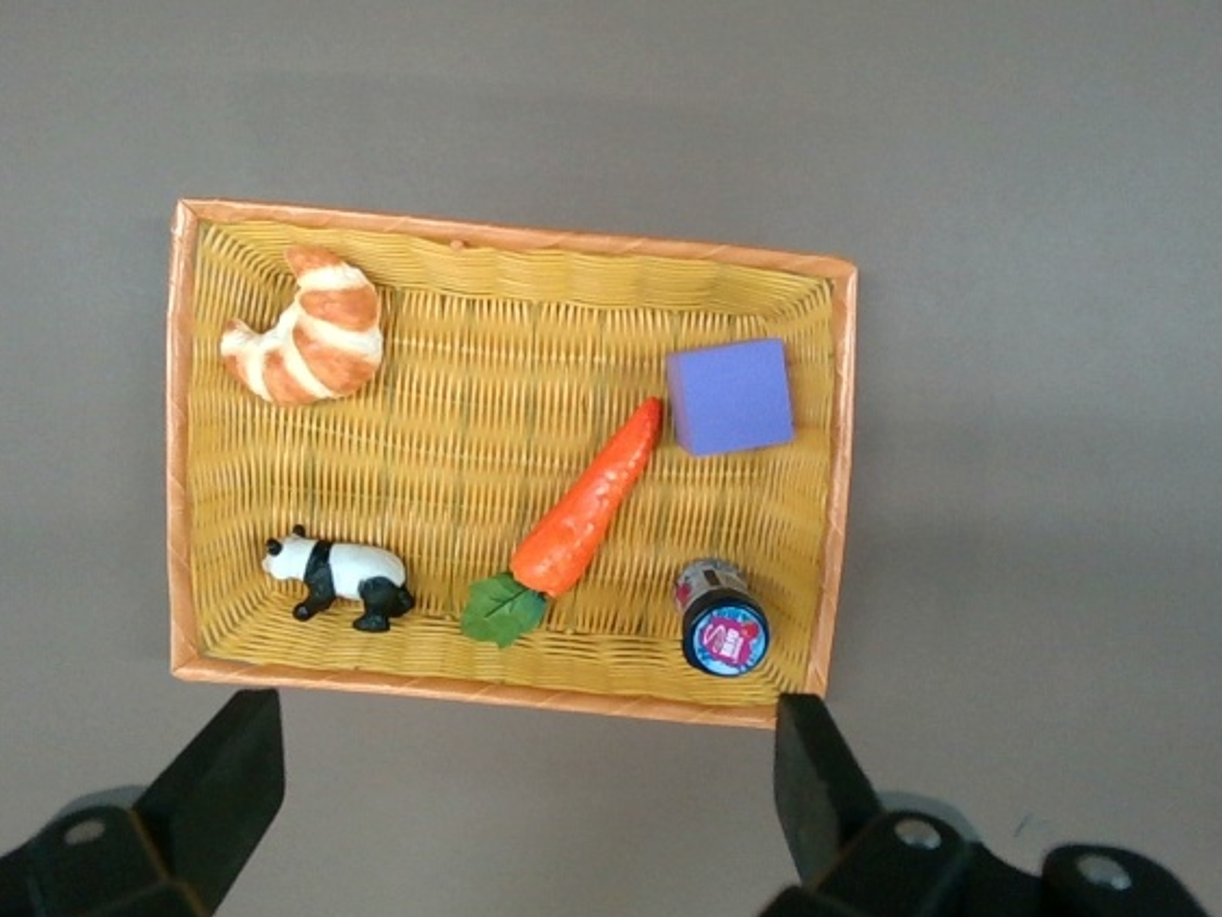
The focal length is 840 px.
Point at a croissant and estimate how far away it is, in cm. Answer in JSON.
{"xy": [321, 350], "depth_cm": 49.3}
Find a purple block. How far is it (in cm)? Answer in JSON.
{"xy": [731, 393], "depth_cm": 48.2}
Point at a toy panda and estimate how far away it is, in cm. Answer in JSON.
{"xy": [336, 569], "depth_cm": 52.4}
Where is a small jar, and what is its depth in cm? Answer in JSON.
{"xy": [726, 638], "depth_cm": 47.4}
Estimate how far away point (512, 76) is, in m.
0.531
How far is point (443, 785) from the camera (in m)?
0.576
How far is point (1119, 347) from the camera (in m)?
0.551
